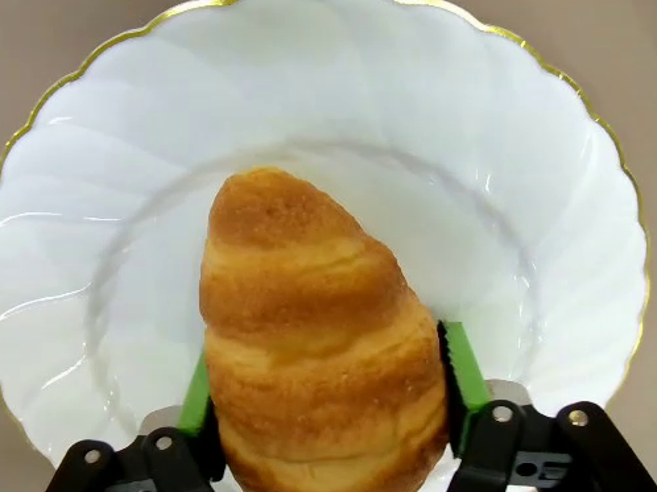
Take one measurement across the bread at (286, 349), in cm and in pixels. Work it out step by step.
True size ≈ 5.5 cm
Opposite edges: (206, 362), (434, 327)
Size in the image = √((434 - 206)² + (362 - 327)²) = 231 px
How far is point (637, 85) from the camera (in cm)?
11.8
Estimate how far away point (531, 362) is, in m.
0.143
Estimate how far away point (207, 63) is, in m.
0.106
